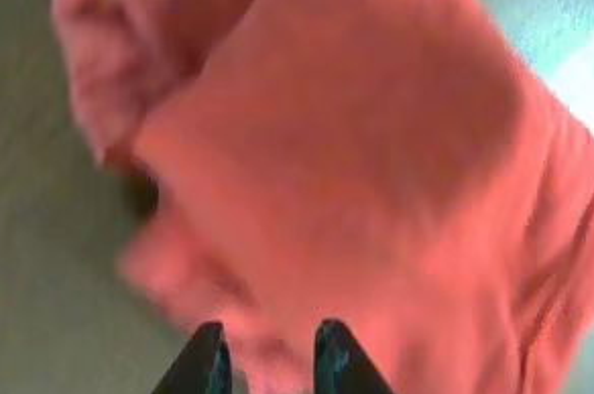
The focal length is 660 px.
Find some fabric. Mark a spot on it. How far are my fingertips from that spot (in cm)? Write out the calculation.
Where the fingertips would meet: pixel (271, 354), depth: about 9.5 cm
Fabric: pixel (395, 198), depth: about 26.6 cm
Ahead = object depth - fingertip depth = 26.6 - 9.5 = 17.1 cm
Right of the fingertips: about 4.8 cm
Down from the fingertips: about -0.3 cm
Total distance = sqrt(ahead^2 + right^2 + down^2) = sqrt(17.1^2 + 4.8^2 + (-0.3)^2) = 17.8 cm
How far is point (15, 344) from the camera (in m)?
0.275
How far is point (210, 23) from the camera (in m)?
0.279
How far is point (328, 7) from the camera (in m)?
0.273
